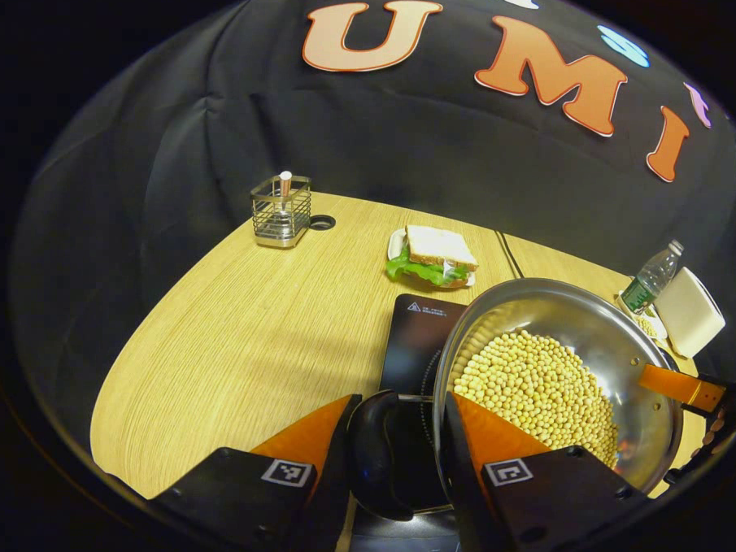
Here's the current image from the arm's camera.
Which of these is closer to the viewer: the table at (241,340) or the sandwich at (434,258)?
The table
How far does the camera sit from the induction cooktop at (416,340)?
240 mm
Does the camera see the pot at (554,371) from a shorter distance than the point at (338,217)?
Yes
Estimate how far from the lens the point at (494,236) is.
554 mm
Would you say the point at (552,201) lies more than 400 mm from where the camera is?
Yes
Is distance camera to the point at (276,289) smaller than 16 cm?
No
